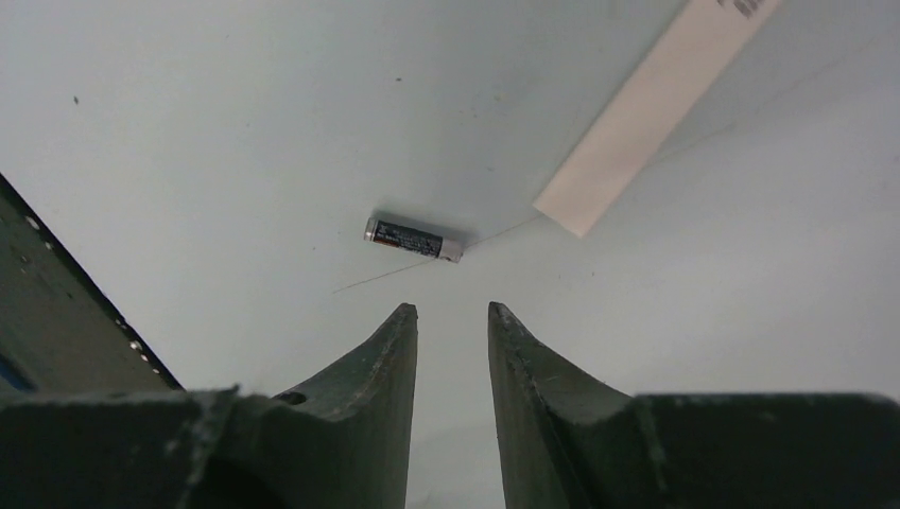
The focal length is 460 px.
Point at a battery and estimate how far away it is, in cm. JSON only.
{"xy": [388, 233], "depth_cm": 19.7}
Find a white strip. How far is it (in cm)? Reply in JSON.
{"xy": [713, 27], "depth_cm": 17.1}
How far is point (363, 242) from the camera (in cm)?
20.1
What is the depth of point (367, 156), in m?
0.185
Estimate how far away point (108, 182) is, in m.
0.182
